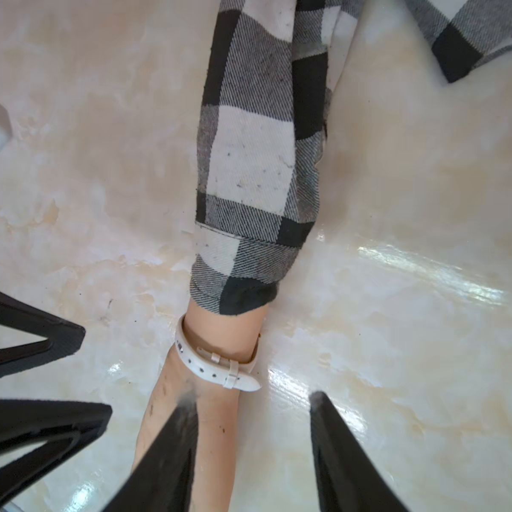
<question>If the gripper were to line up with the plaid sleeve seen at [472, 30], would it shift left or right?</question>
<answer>Right.</answer>
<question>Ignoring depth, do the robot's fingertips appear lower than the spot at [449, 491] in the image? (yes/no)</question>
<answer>No.</answer>
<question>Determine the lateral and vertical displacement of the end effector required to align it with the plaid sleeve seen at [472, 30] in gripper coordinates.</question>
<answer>Right 4.1 inches, up 4.5 inches.</answer>
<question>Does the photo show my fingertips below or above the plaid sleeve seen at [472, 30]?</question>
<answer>Below.</answer>
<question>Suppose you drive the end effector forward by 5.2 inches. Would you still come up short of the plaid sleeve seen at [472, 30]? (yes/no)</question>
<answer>No.</answer>
